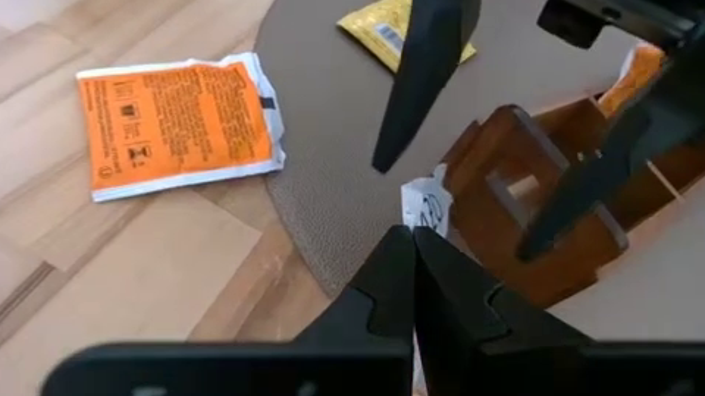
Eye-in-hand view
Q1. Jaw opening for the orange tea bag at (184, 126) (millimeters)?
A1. About 76 mm.

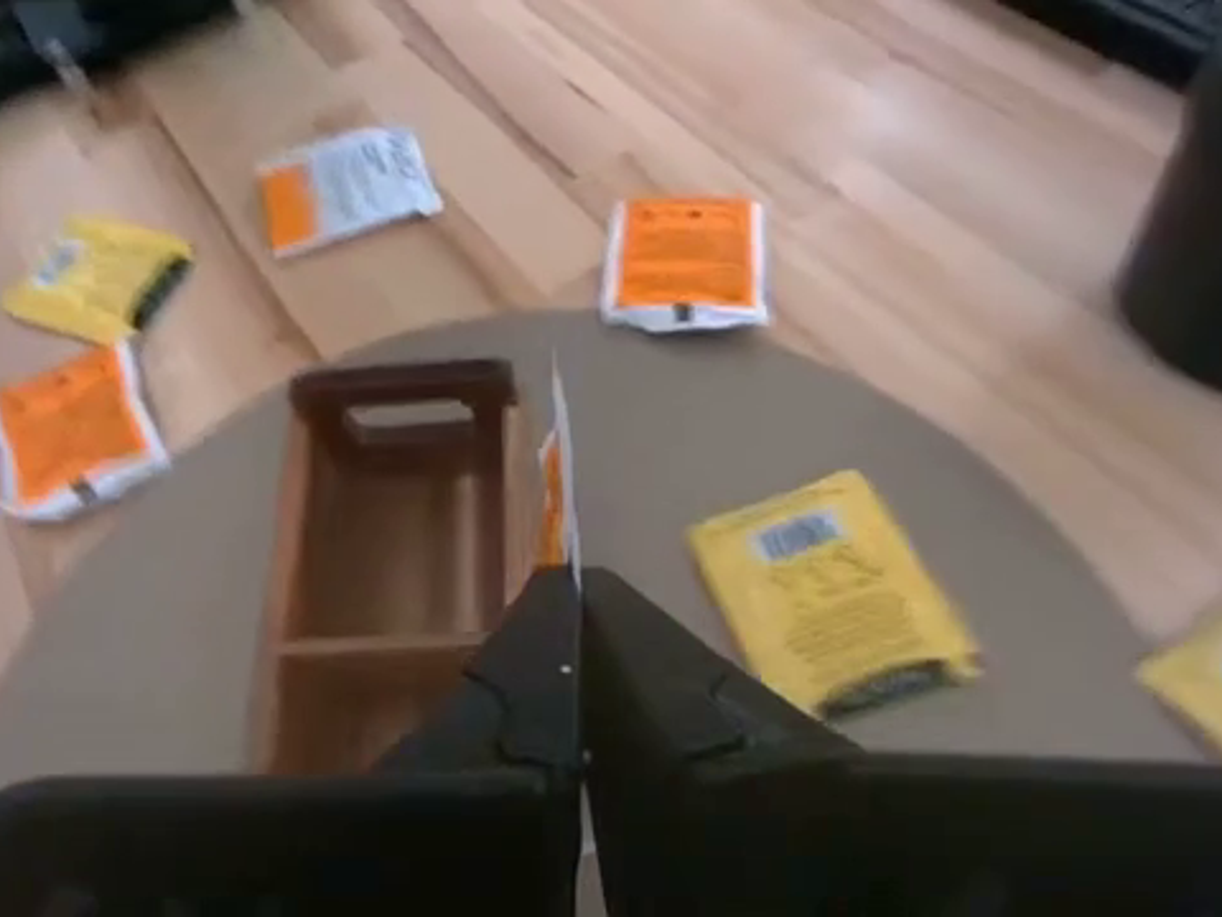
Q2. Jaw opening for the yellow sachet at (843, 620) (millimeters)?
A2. About 65 mm.

